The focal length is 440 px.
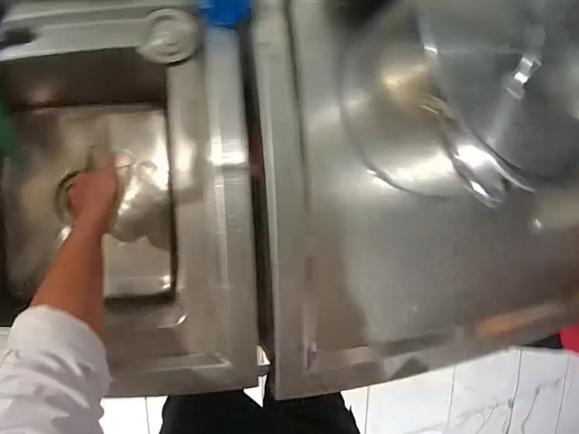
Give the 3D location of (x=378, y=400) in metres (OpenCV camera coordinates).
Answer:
(0.361, 0.687, 1.540)

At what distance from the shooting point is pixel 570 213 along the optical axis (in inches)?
28.07

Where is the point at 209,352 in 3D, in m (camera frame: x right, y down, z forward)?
(-0.103, 0.184, 0.569)

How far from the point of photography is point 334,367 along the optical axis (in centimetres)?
60.0

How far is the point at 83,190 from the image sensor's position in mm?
565

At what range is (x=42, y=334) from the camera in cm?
36.2

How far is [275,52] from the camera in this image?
0.575 meters

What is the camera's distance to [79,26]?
0.515 meters

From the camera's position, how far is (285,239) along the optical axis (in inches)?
22.65

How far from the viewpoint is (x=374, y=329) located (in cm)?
63.0

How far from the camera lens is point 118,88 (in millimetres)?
1095

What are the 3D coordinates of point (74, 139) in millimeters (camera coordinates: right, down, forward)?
(-512, -186, 947)
